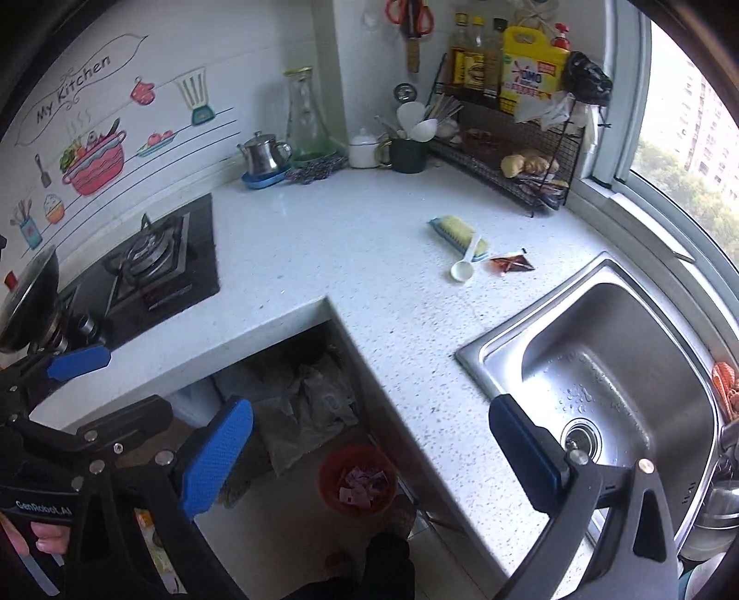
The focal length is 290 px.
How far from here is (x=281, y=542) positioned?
0.73m

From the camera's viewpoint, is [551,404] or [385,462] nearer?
[551,404]

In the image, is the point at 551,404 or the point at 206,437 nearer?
the point at 206,437

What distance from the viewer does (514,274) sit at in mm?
359

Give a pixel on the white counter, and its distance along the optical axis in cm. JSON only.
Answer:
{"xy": [370, 259], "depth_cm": 39.0}

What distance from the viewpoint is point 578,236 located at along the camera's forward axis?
42.0cm

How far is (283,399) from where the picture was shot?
2.148ft

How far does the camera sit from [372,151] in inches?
21.66

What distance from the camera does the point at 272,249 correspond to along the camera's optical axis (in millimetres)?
421

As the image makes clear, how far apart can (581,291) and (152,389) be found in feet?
2.12

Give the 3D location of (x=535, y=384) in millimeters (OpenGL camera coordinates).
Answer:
(303, -128, -448)

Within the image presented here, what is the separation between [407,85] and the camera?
1.628 feet

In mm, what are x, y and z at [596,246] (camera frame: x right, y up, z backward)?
(434, 133, -402)

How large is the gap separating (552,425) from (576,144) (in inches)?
21.77

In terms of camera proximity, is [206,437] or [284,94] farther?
[284,94]

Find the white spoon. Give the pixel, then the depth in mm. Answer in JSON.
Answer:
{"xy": [464, 266], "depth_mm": 353}

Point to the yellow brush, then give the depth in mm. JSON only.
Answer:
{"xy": [457, 234], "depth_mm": 380}

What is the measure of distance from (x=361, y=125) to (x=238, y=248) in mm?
434

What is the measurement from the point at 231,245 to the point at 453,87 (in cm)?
63.0

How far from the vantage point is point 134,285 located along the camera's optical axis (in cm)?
38.5

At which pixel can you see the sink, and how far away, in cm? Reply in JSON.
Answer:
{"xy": [601, 369], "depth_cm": 43.4}
